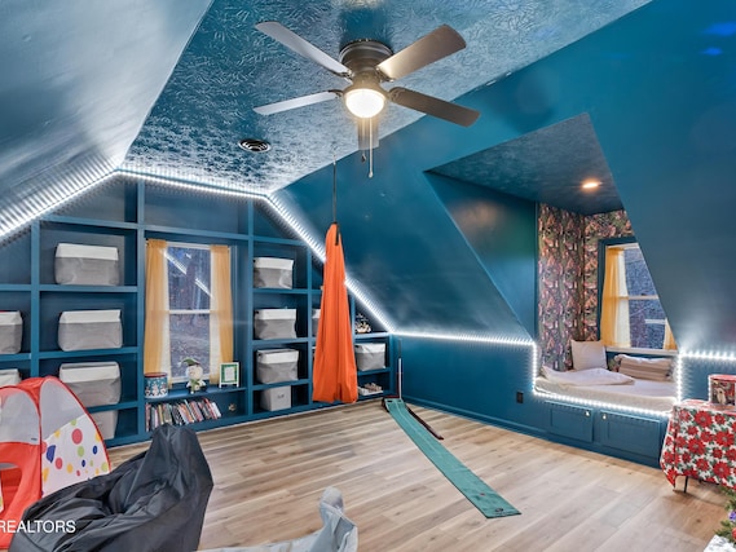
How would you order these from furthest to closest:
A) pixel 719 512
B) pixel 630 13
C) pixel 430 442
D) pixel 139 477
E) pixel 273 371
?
1. pixel 273 371
2. pixel 430 442
3. pixel 719 512
4. pixel 630 13
5. pixel 139 477

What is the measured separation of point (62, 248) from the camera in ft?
12.4

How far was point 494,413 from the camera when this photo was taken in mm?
4673

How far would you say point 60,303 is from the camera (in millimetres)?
3966

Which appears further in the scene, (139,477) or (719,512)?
(719,512)

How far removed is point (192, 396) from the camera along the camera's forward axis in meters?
4.42

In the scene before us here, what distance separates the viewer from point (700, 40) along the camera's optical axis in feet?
6.39

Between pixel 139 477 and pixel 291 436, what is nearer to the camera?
pixel 139 477

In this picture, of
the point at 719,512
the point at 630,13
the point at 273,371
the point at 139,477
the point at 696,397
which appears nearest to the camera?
the point at 139,477

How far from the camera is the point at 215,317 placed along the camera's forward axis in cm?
484

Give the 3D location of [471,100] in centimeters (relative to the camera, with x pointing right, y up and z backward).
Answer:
(68, 115, -281)

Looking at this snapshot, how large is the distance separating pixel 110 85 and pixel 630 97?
262 cm

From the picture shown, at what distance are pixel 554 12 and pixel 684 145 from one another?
1067 millimetres

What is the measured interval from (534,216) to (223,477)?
3.82 meters

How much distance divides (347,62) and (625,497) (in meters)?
3.27

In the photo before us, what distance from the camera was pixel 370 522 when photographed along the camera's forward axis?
2606 mm

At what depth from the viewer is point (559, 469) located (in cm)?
339

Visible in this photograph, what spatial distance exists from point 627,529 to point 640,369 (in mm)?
2482

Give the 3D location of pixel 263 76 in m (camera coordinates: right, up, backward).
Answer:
(-0.60, 1.14, -2.47)

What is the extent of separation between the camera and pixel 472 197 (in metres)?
3.94

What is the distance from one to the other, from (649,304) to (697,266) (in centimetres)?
229

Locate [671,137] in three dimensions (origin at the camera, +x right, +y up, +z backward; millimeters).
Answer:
(1669, 760, -2355)

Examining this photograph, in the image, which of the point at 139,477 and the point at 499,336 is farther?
the point at 499,336
